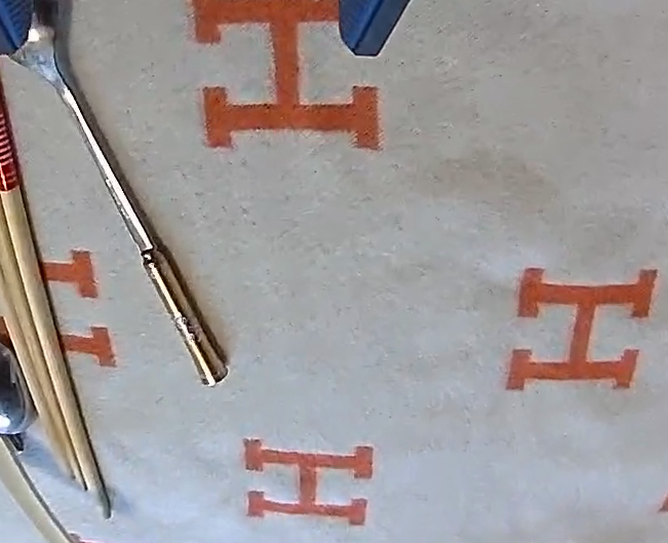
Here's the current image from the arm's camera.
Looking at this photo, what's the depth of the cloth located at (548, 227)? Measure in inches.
around 6.8 in
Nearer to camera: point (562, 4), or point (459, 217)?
point (562, 4)
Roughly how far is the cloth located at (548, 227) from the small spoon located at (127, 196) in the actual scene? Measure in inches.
around 4.7 in
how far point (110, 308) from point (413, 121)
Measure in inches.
around 4.3 in
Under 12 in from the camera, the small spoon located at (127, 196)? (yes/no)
yes
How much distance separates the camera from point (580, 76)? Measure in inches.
around 5.9 in
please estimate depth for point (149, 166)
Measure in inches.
around 6.6 in
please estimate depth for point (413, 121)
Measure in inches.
around 6.2 in
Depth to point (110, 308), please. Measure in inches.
around 7.5 in
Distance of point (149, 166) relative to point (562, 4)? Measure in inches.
around 4.7 in
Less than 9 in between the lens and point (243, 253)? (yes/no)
yes
